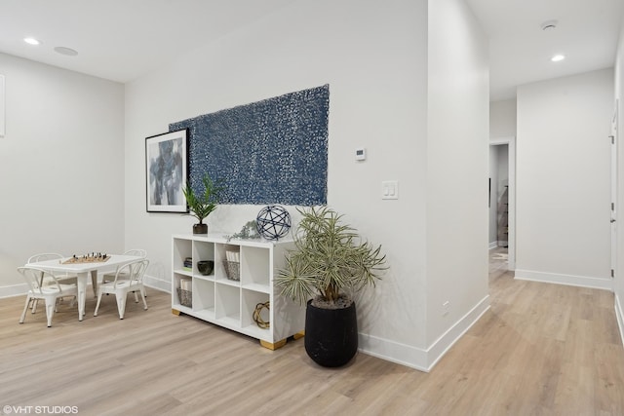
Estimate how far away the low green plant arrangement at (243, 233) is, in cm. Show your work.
Opposite edges: (226, 238), (258, 229)
Real size ≈ 28.7 cm
Apparent size = sqrt((258 - 226)^2 + (238 - 229)^2) = 33 px
Focal length ≈ 360 px
Distance from the camera = focal length * real size / apparent size = 360 * 28.7 / 33 = 313.1 cm
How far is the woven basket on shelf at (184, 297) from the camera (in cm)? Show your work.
Opposite edges: (179, 287), (191, 307)
Real size ≈ 23.3 cm
Apparent size = sqrt((191 - 179)^2 + (307 - 287)^2) = 23 px
Distance from the camera = focal length * real size / apparent size = 360 * 23.3 / 23 = 364.7 cm
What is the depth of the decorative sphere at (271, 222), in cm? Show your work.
Opposite edges: (273, 204), (273, 240)
Real size ≈ 30.6 cm
Apparent size = 240 - 204 = 36 px
Distance from the camera = focal length * real size / apparent size = 360 * 30.6 / 36 = 306.0 cm
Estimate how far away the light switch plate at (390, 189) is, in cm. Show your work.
Opposite edges: (390, 180), (390, 199)
Real size ≈ 13.2 cm
Apparent size = 199 - 180 = 19 px
Distance from the camera = focal length * real size / apparent size = 360 * 13.2 / 19 = 250.1 cm
